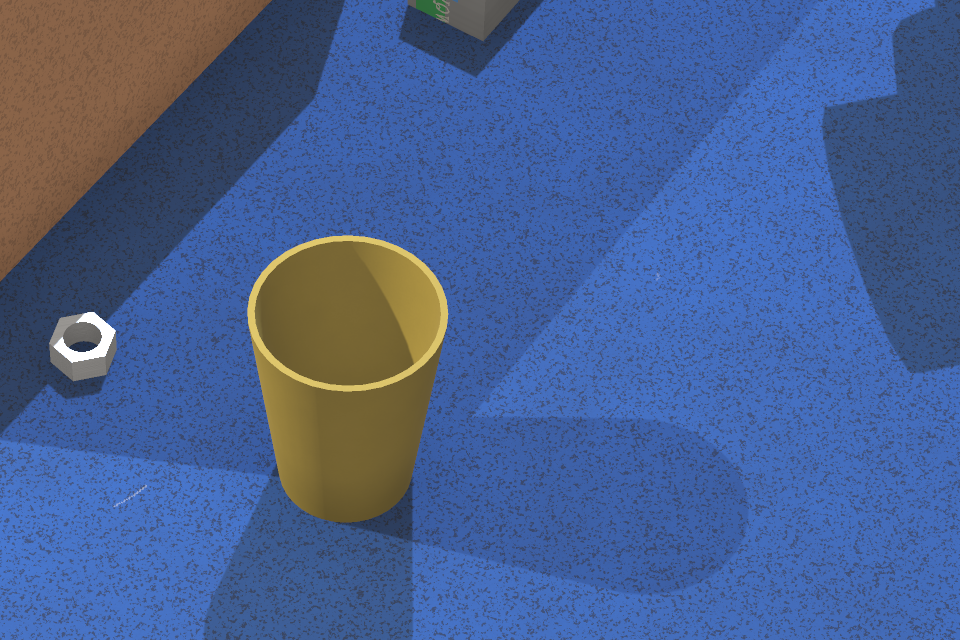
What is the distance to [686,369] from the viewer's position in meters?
1.714

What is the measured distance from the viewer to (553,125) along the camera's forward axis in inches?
70.94

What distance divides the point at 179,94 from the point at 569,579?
1.062ft

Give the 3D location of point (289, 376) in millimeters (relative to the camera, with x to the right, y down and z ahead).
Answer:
(-77, 23, 1568)

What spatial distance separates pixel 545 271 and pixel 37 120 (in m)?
0.238

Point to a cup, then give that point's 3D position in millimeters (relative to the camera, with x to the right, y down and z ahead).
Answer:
(346,340), at (-57, 9, 1654)

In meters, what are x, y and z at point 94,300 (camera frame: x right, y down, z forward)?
(-0.172, -0.009, 1.727)

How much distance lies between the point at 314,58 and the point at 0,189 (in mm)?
198

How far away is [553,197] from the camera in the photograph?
1.774 metres

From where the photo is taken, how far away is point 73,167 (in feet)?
5.718

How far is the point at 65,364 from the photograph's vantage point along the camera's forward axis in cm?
169.3

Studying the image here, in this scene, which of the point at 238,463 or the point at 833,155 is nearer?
the point at 238,463

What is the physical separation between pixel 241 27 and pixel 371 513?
0.291 metres

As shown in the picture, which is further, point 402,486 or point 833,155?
point 833,155

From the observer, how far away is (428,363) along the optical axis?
157.8cm

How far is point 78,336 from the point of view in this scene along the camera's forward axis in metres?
1.708

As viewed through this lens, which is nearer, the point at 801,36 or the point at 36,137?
the point at 36,137

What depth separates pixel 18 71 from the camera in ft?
5.426
